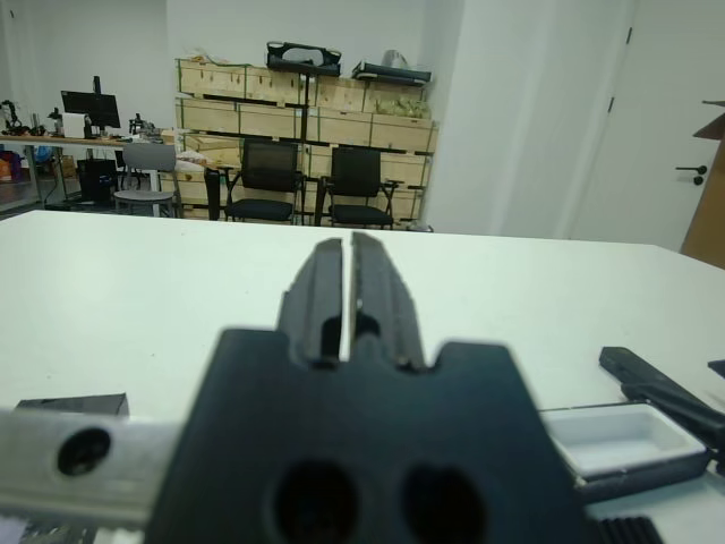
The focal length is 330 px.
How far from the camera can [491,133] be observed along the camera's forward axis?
7.341 feet

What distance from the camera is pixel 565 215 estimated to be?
242.7cm

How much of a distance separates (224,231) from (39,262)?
0.253 metres

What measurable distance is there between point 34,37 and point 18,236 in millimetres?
3538

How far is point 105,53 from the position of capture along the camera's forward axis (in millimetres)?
2732

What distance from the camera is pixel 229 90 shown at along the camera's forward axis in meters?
2.078

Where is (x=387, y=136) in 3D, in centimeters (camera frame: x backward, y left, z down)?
(-230.2, -29.0, -95.0)

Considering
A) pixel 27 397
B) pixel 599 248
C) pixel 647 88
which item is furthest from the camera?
pixel 647 88

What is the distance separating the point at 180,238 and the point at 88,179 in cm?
276.0

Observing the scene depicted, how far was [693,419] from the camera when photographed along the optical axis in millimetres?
230

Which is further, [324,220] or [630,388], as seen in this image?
[324,220]

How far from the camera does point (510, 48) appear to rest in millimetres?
2056

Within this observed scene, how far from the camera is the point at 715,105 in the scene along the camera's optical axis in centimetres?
146.7

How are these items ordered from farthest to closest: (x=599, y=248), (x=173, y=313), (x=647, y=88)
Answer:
(x=647, y=88)
(x=599, y=248)
(x=173, y=313)

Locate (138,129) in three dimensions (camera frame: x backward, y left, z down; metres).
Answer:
(-2.418, 1.507, -1.052)

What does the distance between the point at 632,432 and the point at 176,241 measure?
1.876 ft

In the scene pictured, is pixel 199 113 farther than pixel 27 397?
Yes

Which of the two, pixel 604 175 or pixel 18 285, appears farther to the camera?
pixel 604 175

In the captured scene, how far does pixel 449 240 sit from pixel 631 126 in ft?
6.984

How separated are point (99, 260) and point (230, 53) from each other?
256.8 cm

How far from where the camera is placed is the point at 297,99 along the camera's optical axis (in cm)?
214.8

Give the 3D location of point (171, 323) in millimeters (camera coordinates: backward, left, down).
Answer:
(-327, 171, 48)

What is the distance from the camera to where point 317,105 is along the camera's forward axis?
2198mm
